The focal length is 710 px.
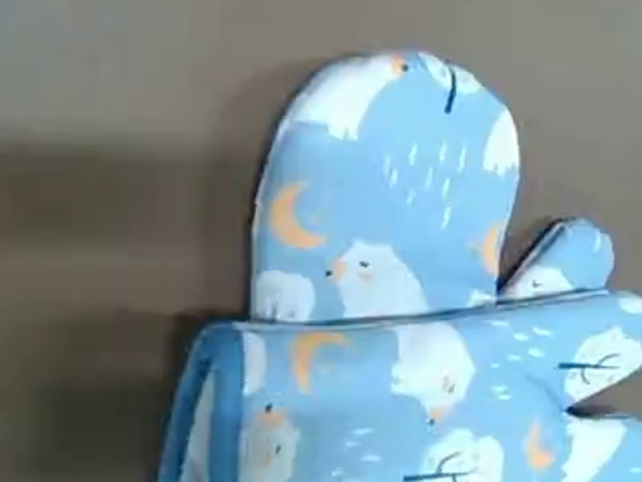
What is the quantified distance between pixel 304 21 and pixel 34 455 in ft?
0.593

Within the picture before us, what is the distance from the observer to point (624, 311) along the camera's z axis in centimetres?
30.4

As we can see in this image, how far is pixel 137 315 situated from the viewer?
0.251m

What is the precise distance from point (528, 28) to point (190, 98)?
14.2 cm

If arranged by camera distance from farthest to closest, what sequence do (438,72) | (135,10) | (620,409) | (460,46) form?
1. (620,409)
2. (460,46)
3. (438,72)
4. (135,10)

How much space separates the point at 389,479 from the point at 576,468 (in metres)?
0.110

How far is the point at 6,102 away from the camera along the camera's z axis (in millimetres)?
221

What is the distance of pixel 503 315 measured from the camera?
0.280m

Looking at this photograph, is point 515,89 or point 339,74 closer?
point 339,74

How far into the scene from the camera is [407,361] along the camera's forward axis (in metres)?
0.252

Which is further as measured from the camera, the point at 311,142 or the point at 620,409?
the point at 620,409

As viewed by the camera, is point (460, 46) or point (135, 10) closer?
point (135, 10)

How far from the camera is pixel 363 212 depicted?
255 mm

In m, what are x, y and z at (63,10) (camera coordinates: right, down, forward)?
(-0.079, -0.070, 0.222)

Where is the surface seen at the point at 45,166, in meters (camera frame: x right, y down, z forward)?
(-0.089, -0.024, 0.229)

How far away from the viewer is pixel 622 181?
0.333 metres

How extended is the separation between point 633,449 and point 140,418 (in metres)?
0.233

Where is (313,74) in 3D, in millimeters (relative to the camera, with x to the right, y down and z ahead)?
(-3, -59, 260)

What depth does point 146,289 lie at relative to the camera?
0.251 m

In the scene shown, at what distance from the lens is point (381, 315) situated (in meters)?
0.271

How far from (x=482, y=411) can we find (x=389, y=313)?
54mm

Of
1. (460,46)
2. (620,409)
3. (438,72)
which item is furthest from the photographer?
(620,409)

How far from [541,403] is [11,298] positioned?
8.27 inches
